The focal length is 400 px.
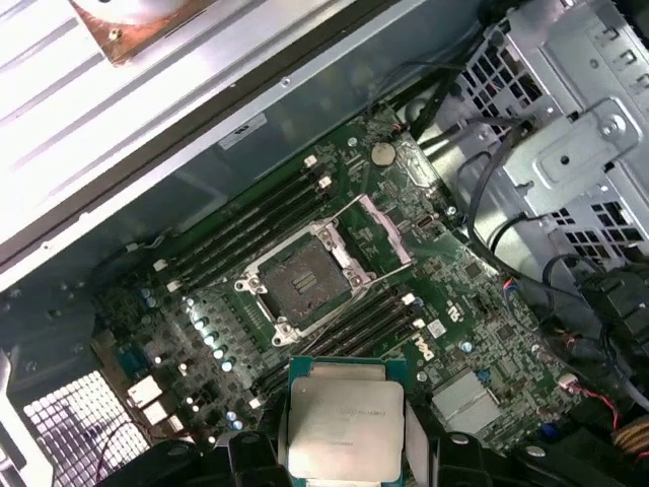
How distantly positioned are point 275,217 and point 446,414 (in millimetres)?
215

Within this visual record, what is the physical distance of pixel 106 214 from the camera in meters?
0.19

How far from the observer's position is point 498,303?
337 mm

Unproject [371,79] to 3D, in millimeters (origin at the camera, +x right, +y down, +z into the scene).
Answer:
(34, -120, 284)

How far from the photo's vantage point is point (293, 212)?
33.7 cm

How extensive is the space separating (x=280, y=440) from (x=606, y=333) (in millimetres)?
267

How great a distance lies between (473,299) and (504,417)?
0.337 feet

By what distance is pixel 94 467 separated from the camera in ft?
1.15

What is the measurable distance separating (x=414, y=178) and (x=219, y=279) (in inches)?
7.28

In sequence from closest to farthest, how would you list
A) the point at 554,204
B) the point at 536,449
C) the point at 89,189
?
the point at 536,449, the point at 89,189, the point at 554,204

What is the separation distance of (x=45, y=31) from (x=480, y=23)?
37.9cm

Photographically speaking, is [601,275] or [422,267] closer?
[601,275]

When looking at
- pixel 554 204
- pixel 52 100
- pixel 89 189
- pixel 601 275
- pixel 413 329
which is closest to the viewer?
pixel 89 189

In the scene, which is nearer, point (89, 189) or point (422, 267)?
point (89, 189)

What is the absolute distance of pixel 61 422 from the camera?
35.1 centimetres

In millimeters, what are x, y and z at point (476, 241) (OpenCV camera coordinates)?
(123, -6, 324)

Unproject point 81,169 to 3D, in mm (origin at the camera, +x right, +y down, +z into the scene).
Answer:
(-217, -71, 358)

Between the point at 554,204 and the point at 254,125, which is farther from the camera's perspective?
the point at 554,204

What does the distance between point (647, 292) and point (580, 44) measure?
168 mm

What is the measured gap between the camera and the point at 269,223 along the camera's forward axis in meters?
0.34

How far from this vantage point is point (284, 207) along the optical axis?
337mm

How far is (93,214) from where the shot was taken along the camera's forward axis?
0.619ft

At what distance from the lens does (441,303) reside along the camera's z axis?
33.7 centimetres
